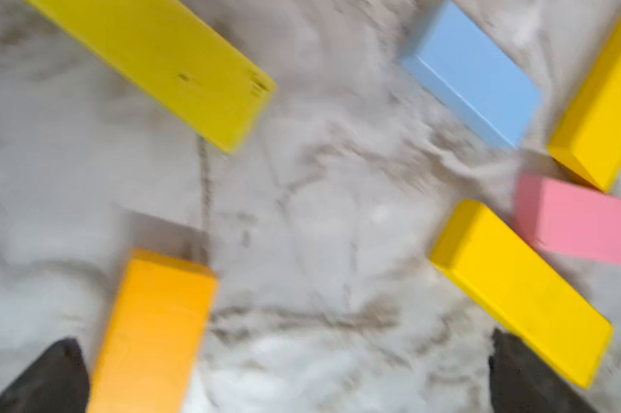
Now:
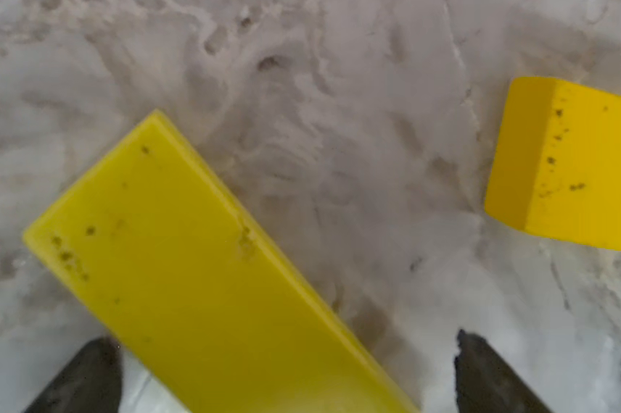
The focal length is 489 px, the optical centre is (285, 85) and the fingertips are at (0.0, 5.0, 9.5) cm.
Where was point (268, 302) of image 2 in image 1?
out of view
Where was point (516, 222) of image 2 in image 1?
out of view
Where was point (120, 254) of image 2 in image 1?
out of view
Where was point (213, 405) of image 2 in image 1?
[123, 55]
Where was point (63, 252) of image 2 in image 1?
out of view
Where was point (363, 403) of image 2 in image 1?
[216, 53]
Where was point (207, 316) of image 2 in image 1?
[111, 6]
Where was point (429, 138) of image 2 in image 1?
out of view
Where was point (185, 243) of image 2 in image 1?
out of view
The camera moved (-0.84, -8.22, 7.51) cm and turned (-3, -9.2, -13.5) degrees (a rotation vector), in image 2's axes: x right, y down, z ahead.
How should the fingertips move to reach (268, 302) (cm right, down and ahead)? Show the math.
Match in image 1: out of view, so can't triangulate
Estimated depth ≈ 9.3 cm
Right of the camera ≈ -0.3 cm
Down from the camera ≈ 3.8 cm
Offset = (right, down, depth) − fingertips = (-0.3, 3.8, 9.3) − (0.0, 5.0, 9.5) = (-0.3, -1.2, -0.2) cm
Between the fingers? maybe
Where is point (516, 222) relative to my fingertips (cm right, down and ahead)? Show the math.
Match in image 1: out of view, so can't triangulate
Estimated depth ≈ 10.3 cm
Right of the camera ≈ 4.9 cm
Down from the camera ≈ 2.7 cm
Offset = (right, down, depth) − fingertips = (4.9, 2.7, 10.3) − (0.0, 5.0, 9.5) = (4.9, -2.3, 0.8) cm
Between the fingers? no
